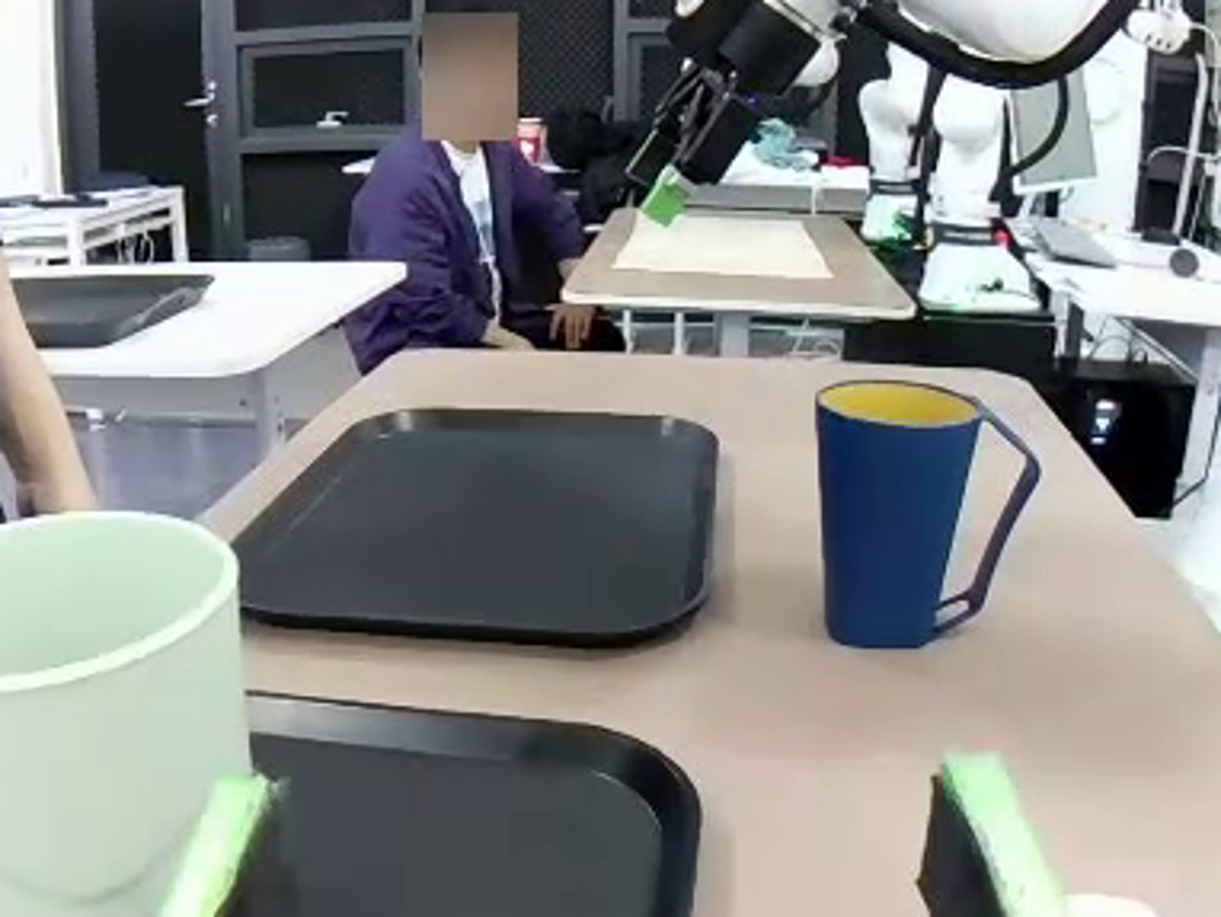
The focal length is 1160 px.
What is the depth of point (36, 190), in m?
4.509
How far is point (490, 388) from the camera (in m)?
0.969
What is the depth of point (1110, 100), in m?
3.090
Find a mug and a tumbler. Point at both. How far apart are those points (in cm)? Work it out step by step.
Mug: at (902, 516), depth ≈ 51.0 cm
Tumbler: at (68, 765), depth ≈ 20.1 cm
Difference in the image plane ≈ 23.9 cm
Depth difference = 51.0 − 20.1 = 30.9 cm
Straight-line distance = √(difference in the image plane² + depth difference²) = √(23.9² + 30.9²) = 39.1 cm
